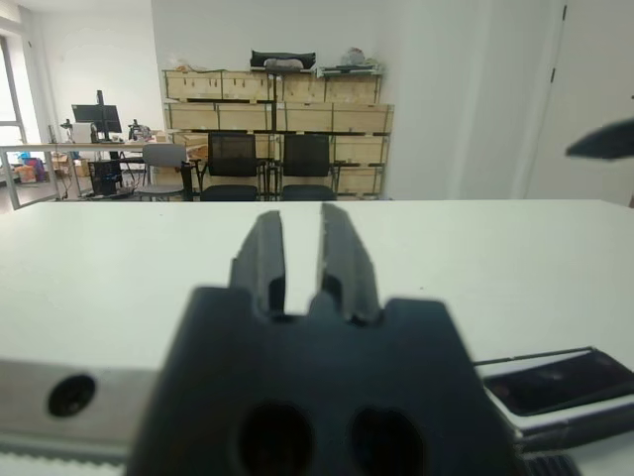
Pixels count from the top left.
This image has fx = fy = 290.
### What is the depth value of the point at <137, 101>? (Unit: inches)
141.0 in

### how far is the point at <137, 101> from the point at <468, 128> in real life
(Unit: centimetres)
368.3 cm

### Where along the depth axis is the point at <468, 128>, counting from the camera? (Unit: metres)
2.518 m

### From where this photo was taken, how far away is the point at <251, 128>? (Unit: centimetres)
309.0 cm

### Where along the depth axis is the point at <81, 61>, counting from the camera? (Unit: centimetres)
346.6 cm

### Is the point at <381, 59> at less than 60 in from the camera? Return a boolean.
false

